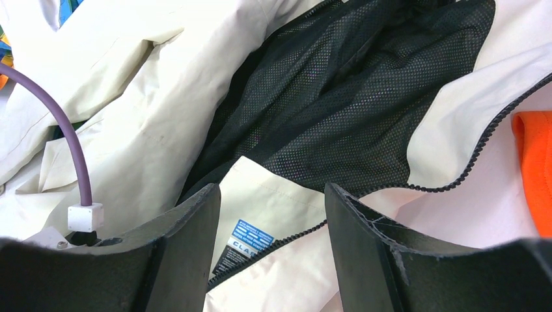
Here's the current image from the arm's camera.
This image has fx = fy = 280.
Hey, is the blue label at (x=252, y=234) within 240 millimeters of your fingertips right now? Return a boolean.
True
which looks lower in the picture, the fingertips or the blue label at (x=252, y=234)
The blue label at (x=252, y=234)
